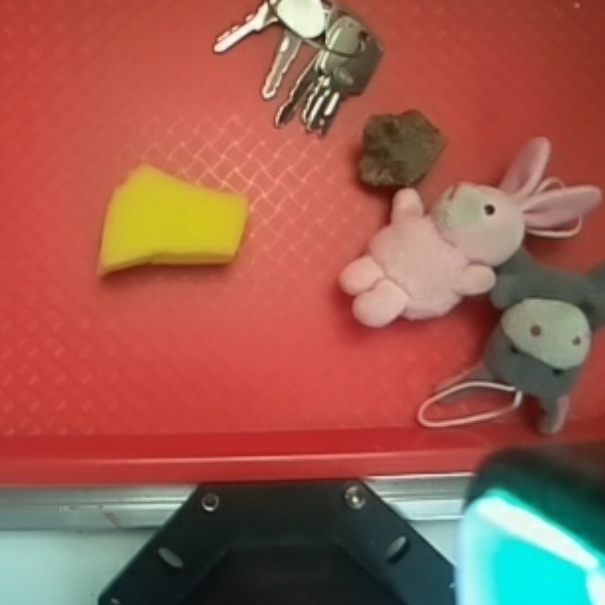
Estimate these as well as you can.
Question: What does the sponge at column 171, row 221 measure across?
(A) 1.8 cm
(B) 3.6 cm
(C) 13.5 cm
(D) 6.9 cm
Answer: (B) 3.6 cm

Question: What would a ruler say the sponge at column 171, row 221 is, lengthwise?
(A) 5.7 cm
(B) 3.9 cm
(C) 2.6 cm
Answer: (A) 5.7 cm

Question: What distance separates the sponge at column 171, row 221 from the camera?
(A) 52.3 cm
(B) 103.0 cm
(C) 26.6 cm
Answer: (C) 26.6 cm

